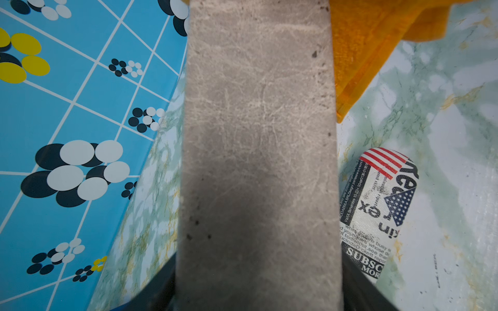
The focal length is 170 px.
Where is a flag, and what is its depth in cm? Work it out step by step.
Position in the image: (386, 160)
Edge pixels: (376, 169), (389, 149)
Size in pixels = sqrt((389 - 376)**2 + (169 - 149)**2) = 24 px
True size ~ 2.8 cm
Distance = focal length * true size / size in pixels = 170 * 2.8 / 24 = 19.8 cm
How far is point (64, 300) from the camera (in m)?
0.44
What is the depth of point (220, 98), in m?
0.07
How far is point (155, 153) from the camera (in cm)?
48.0
